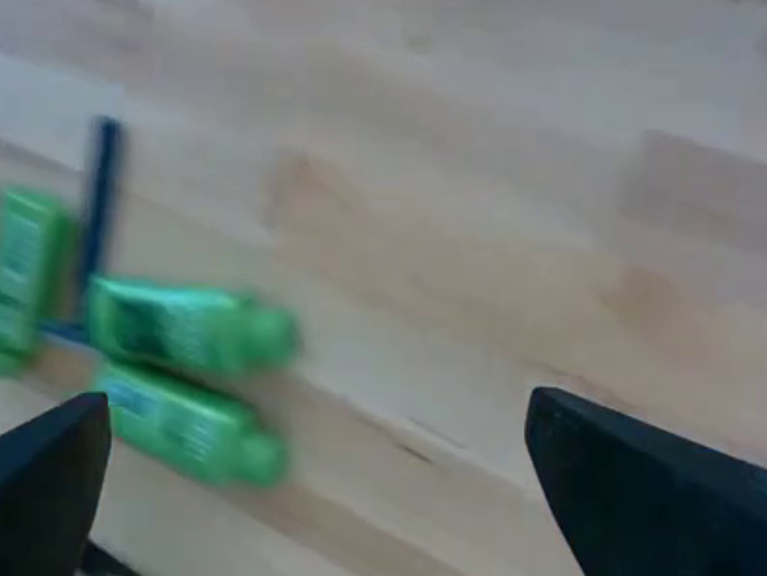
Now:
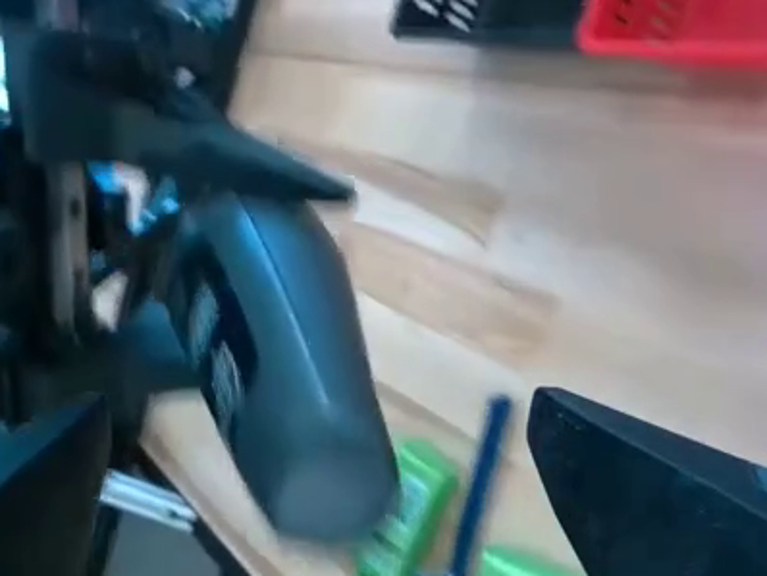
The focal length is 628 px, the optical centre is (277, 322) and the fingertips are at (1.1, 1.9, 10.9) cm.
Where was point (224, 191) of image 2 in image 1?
out of view
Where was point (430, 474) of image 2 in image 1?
[40, 213]
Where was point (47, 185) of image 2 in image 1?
out of view
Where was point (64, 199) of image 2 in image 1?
out of view
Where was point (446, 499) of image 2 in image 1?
[62, 241]
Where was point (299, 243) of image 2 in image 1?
out of view
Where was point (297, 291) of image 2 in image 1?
out of view
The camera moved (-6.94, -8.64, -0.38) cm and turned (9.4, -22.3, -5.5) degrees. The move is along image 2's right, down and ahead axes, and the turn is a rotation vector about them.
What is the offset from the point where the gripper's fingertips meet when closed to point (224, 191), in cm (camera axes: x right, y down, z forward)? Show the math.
Same point in image 1: out of view, so can't triangulate
Depth by eye: about 14.8 cm
Right of the camera = (x - centre x) * depth / focal length = (224 - 277) * 14.8 / 628 = -1.2 cm
Down from the camera = (y - centre y) * depth / focal length = (191 - 322) * 14.8 / 628 = -3.1 cm
Offset = (right, down, depth) - fingertips = (-1.2, -3.1, 14.8) - (1.1, 1.9, 10.9) = (-2.3, -5.0, 3.9) cm
Is that point where the fingertips would close? no
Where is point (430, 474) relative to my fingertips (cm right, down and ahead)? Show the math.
Same point in image 1: (40, 213)
Lens distortion: small
Without the rotation = (40, 213) rotated by (-9.4, 22.3, 5.5) degrees = (302, 313)
Shift in y = 313 - 474 = -161 px
Pixels from centre = 313 - 322 = -9 px
Depth = (focal length * move down - pixels from centre * move ahead) / shift = (628 * (-8.64) - (-9) * (-0.38)) / (-161) = (-5425.92 - 3.42) / (-161) = -5429.34 / (-161) = 33.7 cm
Right of the camera = (x - centre x) * depth / focal length = (430 - 277) * 33.7 / 628 = 8.2 cm
Down from the camera = (y - centre y) * depth / focal length = (474 - 322) * 33.7 / 628 = 8.2 cm
Offset = (right, down, depth) - fingertips = (8.2, 8.2, 33.7) - (1.1, 1.9, 10.9) = (7.1, 6.3, 22.8) cm
Is that point where the fingertips would close? no
